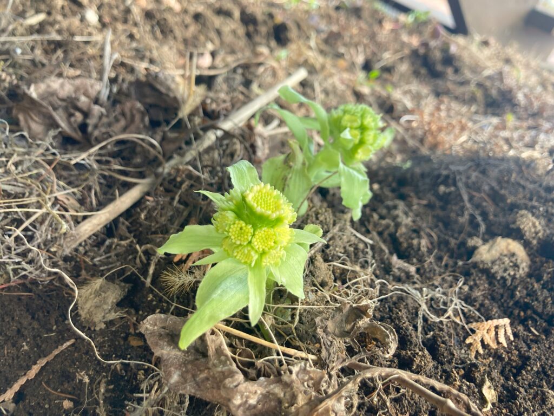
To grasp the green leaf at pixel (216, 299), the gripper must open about 23 mm.
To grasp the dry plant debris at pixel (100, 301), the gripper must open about 29 mm.
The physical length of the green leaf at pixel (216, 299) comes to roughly 52 mm.
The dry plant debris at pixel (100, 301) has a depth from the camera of 301 mm.
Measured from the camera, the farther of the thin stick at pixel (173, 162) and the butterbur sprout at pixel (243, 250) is the thin stick.
